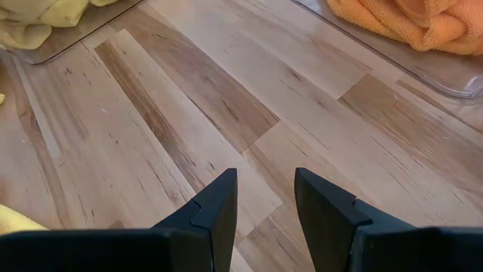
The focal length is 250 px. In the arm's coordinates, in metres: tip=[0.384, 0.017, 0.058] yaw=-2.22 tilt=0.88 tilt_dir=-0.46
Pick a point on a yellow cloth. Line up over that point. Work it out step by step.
Yellow cloth: pixel (13, 221)
Where the gripper would land: (283, 211)
Offset right in the image ~ -0.193 m
Offset up in the image ~ -0.005 m
Image right, in the arm's axes = (cos(yaw), sin(yaw)) = (cos(-2.22), sin(-2.22)) = (-0.605, -0.797)
Image up, in the arm's axes = (-sin(yaw), cos(yaw)) = (0.797, -0.605)
Move = offset right * image right + offset up * image up = -0.193 * (-0.605, -0.797) + (-0.005) * (0.797, -0.605) = (0.113, 0.157) m
Target = tip + move = (0.384, 0.017) + (0.113, 0.157) = (0.497, 0.174) m
Length of the move = sqrt(0.113**2 + 0.157**2) = 0.193 m
Lined up to begin with (within 0.02 m)? 0.193 >= 0.02, so no
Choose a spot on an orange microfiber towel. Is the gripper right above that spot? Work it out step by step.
Orange microfiber towel: pixel (438, 25)
Where the gripper would land: (283, 211)
Offset right in the image ~ 0.125 m
Offset up in the image ~ 0.120 m
Image right, in the arm's axes = (cos(yaw), sin(yaw)) = (cos(-2.22), sin(-2.22)) = (-0.605, -0.797)
Image up, in the arm's axes = (-sin(yaw), cos(yaw)) = (0.797, -0.605)
Move = offset right * image right + offset up * image up = 0.125 * (-0.605, -0.797) + 0.120 * (0.797, -0.605) = (0.020, -0.172) m
Target = tip + move = (0.384, 0.017) + (0.020, -0.172) = (0.404, -0.155) m
Length of the move = sqrt(0.020**2 + (-0.172)**2) = 0.173 m
Lined up (within 0.02 m)? 0.173 >= 0.02, so no
